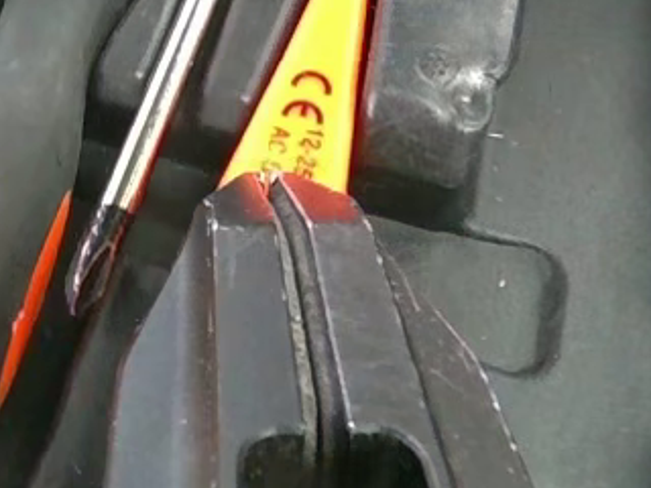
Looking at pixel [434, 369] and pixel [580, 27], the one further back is pixel [580, 27].
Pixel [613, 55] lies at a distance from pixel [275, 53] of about 5.6 centimetres.
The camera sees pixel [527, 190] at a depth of 12.3 centimetres.
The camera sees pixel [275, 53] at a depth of 11.4 centimetres.
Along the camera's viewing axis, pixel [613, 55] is 13.2 centimetres out.
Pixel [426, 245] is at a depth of 11.7 centimetres.
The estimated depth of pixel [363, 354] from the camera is 7.6 centimetres.
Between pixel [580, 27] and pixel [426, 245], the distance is 4.7 centimetres.
